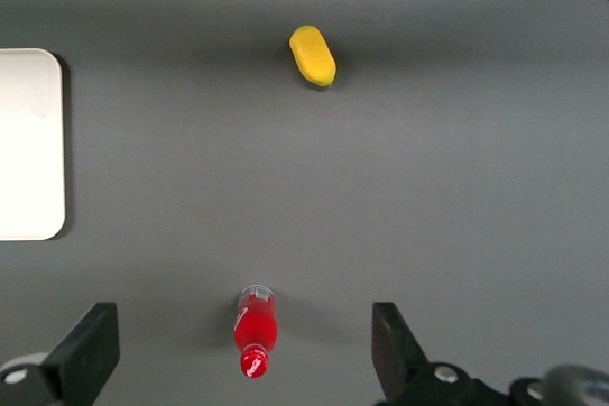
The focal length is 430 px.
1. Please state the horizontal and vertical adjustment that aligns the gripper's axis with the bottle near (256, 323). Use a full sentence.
In gripper coordinates, pointing the fingers straight at the bottle near (256, 323) calls for a shift of 0.005 metres to the left and 0.172 metres down.
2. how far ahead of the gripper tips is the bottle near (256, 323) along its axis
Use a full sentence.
The forward offset of the bottle near (256, 323) from the gripper's fingertips along the approach axis is 0.315 metres.
